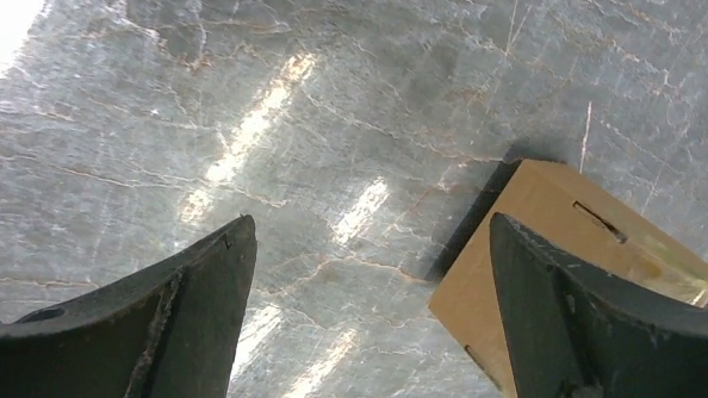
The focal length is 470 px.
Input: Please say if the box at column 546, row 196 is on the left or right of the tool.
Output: The answer is right.
